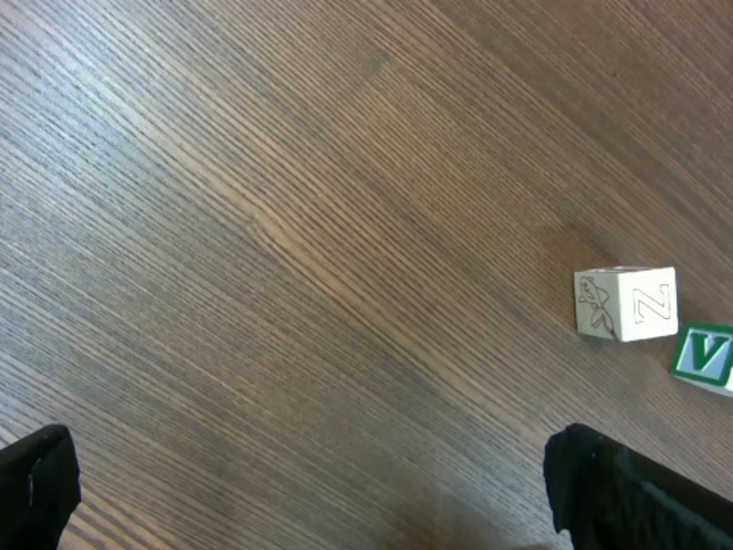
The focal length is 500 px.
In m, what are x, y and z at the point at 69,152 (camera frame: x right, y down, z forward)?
(-0.118, -0.049, 0.186)

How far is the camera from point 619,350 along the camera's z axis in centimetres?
26.0

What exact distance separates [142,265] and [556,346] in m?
0.195

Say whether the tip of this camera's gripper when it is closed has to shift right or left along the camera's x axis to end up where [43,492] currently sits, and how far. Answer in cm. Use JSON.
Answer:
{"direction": "left", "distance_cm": 4.5}

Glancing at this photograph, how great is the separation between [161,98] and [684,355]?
0.902 feet

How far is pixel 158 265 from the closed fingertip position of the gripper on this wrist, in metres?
0.132

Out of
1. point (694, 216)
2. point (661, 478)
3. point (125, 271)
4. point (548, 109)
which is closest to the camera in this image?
point (661, 478)

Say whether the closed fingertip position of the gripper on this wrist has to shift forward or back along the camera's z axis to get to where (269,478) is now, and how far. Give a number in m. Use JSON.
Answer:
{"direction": "forward", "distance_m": 0.116}

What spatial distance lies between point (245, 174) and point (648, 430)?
0.238 m

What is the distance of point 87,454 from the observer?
18.9 centimetres

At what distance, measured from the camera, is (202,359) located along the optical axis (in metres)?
0.202

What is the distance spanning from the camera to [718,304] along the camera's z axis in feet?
0.912

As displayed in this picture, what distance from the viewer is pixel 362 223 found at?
0.221m

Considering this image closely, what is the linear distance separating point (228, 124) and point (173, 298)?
0.076m

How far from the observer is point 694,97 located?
10.67 inches

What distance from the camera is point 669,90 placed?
10.49 inches

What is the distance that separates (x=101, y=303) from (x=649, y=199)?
265mm

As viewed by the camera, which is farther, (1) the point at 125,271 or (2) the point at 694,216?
(2) the point at 694,216

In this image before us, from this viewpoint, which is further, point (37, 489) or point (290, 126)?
point (290, 126)

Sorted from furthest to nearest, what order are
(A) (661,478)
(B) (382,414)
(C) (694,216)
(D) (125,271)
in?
(C) (694,216) → (B) (382,414) → (D) (125,271) → (A) (661,478)

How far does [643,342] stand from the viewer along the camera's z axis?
265 millimetres

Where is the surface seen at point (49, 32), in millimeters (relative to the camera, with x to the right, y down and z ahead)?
(-124, -95, 183)

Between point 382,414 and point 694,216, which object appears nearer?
point 382,414

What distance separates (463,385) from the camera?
0.236 metres

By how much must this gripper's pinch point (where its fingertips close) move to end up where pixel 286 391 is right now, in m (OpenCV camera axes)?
(-0.025, 0.017, 0.117)

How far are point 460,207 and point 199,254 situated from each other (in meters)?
0.119

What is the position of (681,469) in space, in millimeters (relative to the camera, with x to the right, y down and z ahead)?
(164, 102, 273)
